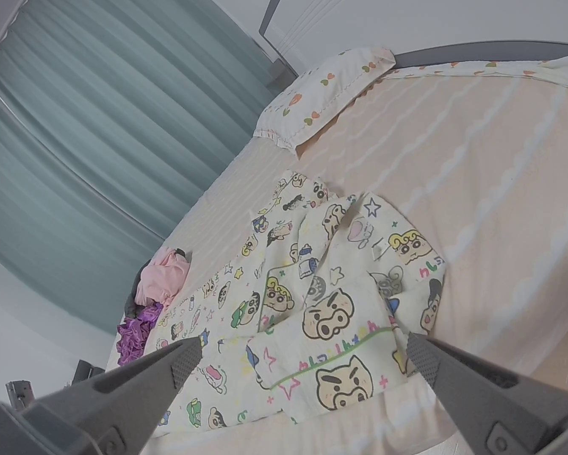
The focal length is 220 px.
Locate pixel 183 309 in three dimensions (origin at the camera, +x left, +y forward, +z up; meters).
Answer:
(0.250, 0.499, -0.200)

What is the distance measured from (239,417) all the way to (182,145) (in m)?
1.70

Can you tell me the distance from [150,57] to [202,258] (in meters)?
1.55

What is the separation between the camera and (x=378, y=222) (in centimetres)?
24.1

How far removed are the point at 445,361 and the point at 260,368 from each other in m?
0.19

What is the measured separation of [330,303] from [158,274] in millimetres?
604

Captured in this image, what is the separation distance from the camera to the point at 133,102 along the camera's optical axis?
127.6 cm

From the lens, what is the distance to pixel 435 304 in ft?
0.49

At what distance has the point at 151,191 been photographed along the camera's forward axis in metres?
1.59

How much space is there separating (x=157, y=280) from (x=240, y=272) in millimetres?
367

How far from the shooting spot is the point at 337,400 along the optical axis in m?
0.14

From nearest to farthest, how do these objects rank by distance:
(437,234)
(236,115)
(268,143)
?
(437,234), (268,143), (236,115)

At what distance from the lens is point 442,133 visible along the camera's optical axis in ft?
0.81

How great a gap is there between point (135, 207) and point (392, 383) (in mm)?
1986

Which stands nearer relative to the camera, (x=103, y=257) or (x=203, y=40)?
(x=203, y=40)

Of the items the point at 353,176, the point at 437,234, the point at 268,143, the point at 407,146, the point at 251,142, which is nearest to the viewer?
the point at 437,234

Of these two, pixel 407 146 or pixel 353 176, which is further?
pixel 353 176

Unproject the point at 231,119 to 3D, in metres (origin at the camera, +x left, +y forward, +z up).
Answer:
(0.399, 1.530, 0.805)

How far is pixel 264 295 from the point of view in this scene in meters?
0.27

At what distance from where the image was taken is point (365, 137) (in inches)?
15.17

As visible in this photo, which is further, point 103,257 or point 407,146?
point 103,257

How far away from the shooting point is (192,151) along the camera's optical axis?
61.09 inches

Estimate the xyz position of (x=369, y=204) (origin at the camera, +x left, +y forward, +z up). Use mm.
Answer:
(-107, 263, 30)
